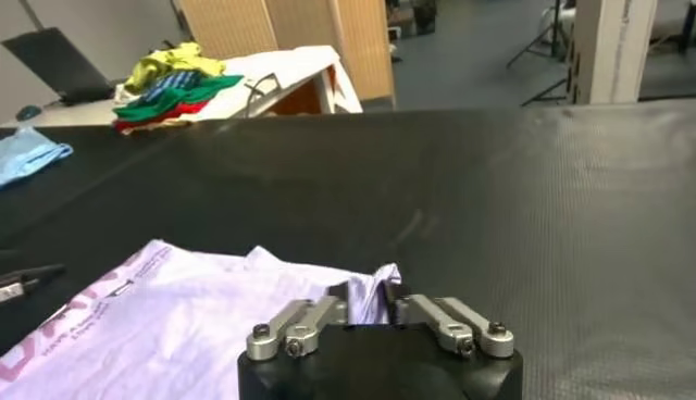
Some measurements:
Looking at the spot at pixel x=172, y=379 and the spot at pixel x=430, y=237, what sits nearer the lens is the spot at pixel x=172, y=379.
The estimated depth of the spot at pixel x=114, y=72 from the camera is 334.9 cm.
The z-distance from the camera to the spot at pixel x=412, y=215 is 34.6 cm.
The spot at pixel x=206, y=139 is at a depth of 67.3 cm.
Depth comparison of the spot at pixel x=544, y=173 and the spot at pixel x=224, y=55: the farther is the spot at pixel x=224, y=55.
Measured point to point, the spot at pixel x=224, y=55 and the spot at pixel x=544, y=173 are 241.1 cm apart.
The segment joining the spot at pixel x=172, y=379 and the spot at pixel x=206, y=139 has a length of 52.8 cm.
